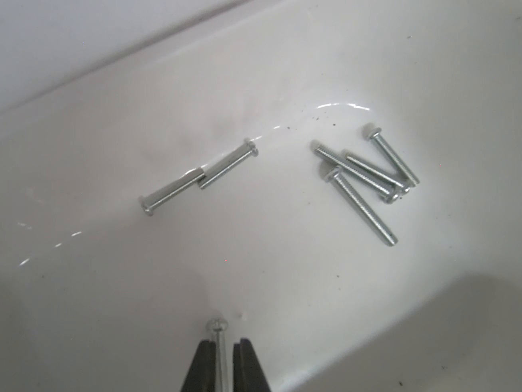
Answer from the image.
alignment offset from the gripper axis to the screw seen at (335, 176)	Right 2 inches and up 1 inch
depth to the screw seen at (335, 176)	5 inches
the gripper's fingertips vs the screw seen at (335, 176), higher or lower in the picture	Lower
